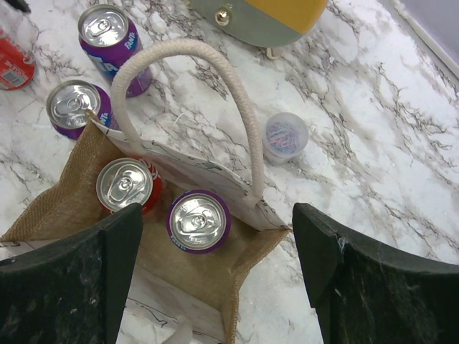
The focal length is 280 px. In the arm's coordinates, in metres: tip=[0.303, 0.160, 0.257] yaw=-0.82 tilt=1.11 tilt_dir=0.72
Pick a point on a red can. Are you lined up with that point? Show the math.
Red can: at (16, 62)
Going straight down, the gripper lands at: (212, 222)
Error right in the picture ≈ -0.257 m
Error up in the picture ≈ 0.213 m
Picture right, in the arm's axes = (cos(yaw), sin(yaw)) = (cos(-0.82), sin(-0.82)) = (0.682, -0.731)
Picture up, in the arm's axes = (-sin(yaw), cos(yaw)) = (0.731, 0.682)
Move = error right × picture right + error up × picture up = -0.257 × (0.682, -0.731) + 0.213 × (0.731, 0.682) = (-0.020, 0.333) m
New position = tip + move = (0.303, 0.160) + (-0.020, 0.333) = (0.283, 0.493) m
Length of the move = √((-0.020)² + 0.333²) = 0.334 m
Lined up (within 0.02 m)? 0.334 ≥ 0.02, so no
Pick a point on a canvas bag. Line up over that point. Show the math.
Canvas bag: at (176, 282)
Going straight down, the gripper lands at: (212, 222)
Error right in the picture ≈ -0.045 m
Error up in the picture ≈ -0.070 m
Picture right, in the arm's axes = (cos(yaw), sin(yaw)) = (cos(-0.82), sin(-0.82)) = (0.682, -0.731)
Picture up, in the arm's axes = (-sin(yaw), cos(yaw)) = (0.731, 0.682)
Move = error right × picture right + error up × picture up = -0.045 × (0.682, -0.731) + (-0.070) × (0.731, 0.682) = (-0.082, -0.015) m
New position = tip + move = (0.303, 0.160) + (-0.082, -0.015) = (0.221, 0.145) m
Length of the move = √((-0.082)² + (-0.015)²) = 0.083 m
Lined up before moving (within 0.02 m)? 0.083 ≥ 0.02, so no
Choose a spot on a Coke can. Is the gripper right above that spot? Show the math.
Coke can: at (126, 182)
Going straight down, the gripper lands at: (212, 222)
Error right in the picture ≈ -0.083 m
Error up in the picture ≈ 0.038 m
Picture right, in the arm's axes = (cos(yaw), sin(yaw)) = (cos(-0.82), sin(-0.82)) = (0.682, -0.731)
Picture up, in the arm's axes = (-sin(yaw), cos(yaw)) = (0.731, 0.682)
Move = error right × picture right + error up × picture up = -0.083 × (0.682, -0.731) + 0.038 × (0.731, 0.682) = (-0.029, 0.087) m
New position = tip + move = (0.303, 0.160) + (-0.029, 0.087) = (0.274, 0.247) m
Length of the move = √((-0.029)² + 0.087²) = 0.092 m
Lined up (within 0.02 m)? 0.092 ≥ 0.02, so no
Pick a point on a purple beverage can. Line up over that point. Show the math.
Purple beverage can: at (109, 35)
Going straight down, the gripper lands at: (212, 222)
Error right in the picture ≈ -0.115 m
Error up in the picture ≈ 0.201 m
Picture right, in the arm's axes = (cos(yaw), sin(yaw)) = (cos(-0.82), sin(-0.82)) = (0.682, -0.731)
Picture up, in the arm's axes = (-sin(yaw), cos(yaw)) = (0.731, 0.682)
Move = error right × picture right + error up × picture up = -0.115 × (0.682, -0.731) + 0.201 × (0.731, 0.682) = (0.069, 0.221) m
New position = tip + move = (0.303, 0.160) + (0.069, 0.221) = (0.372, 0.381) m
Length of the move = √(0.069² + 0.221²) = 0.232 m
Lined up before moving (within 0.02 m)? 0.232 ≥ 0.02, so no
